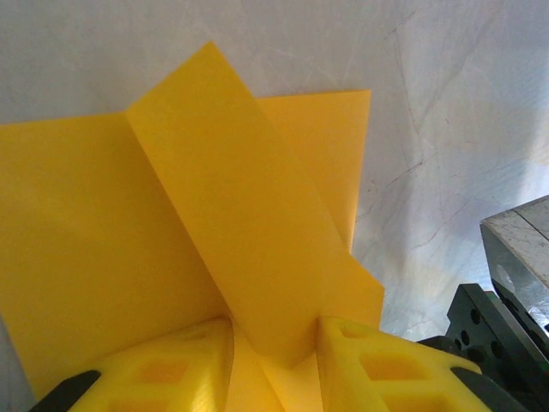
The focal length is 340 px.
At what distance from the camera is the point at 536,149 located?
268 mm

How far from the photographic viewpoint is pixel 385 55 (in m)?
0.101

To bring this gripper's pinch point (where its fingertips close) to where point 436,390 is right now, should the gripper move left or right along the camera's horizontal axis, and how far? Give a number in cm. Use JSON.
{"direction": "right", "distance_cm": 2.8}

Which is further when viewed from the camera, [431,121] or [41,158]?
[431,121]

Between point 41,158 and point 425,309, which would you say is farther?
point 425,309

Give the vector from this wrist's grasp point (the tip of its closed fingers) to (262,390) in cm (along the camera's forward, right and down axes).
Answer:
(1.1, -0.3, 2.2)

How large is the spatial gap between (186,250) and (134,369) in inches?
1.01

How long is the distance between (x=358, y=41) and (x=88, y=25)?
0.068 metres

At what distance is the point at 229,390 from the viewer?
9.6 centimetres

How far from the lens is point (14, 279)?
0.055m

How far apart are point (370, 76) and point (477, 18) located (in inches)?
2.83

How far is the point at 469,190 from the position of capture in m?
0.191

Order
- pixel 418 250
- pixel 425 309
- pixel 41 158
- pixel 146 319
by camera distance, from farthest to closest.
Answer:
pixel 425 309 > pixel 418 250 > pixel 146 319 > pixel 41 158

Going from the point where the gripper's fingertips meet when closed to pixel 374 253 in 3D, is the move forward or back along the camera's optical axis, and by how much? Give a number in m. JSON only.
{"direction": "forward", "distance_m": 0.044}

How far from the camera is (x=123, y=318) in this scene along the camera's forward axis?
70mm

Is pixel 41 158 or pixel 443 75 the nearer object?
pixel 41 158

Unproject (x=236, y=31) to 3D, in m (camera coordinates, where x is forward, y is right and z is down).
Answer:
(0.067, -0.007, -0.035)

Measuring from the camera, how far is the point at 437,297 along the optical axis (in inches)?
8.50

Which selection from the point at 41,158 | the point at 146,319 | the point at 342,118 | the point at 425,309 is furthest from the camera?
the point at 425,309

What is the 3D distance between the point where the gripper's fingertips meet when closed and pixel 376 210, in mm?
62

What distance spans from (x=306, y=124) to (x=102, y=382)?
72 millimetres

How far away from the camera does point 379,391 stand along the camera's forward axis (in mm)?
58

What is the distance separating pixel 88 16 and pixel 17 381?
0.064 meters

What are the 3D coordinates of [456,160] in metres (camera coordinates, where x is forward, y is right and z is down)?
(0.165, 0.092, -0.023)

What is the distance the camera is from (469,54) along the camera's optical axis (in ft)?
0.452

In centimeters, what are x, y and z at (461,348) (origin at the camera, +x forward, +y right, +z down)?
(15.7, 9.0, 6.6)

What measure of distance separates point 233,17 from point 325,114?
0.036 meters
